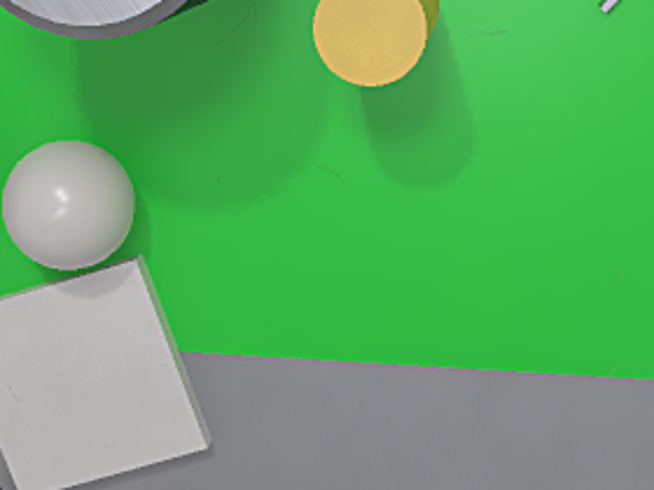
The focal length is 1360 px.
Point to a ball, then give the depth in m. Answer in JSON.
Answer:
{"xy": [68, 204], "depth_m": 0.433}

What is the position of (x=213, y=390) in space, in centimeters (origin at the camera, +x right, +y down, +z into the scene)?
(-4.0, 5.2, 49.1)

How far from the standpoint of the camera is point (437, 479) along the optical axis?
1.603 ft

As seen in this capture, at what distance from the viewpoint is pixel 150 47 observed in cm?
45.8

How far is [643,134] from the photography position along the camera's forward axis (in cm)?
44.4

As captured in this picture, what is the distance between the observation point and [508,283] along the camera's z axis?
46.4cm

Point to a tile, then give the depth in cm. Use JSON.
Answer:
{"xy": [80, 376], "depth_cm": 48.5}

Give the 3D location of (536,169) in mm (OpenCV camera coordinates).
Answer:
(70, -25, 452)

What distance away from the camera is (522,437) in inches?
18.90

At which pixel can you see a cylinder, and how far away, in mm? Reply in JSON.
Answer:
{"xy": [377, 22], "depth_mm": 376}

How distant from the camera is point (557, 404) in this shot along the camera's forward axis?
0.475 meters

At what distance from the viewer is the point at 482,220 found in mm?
459

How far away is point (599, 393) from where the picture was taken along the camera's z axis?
47.2cm
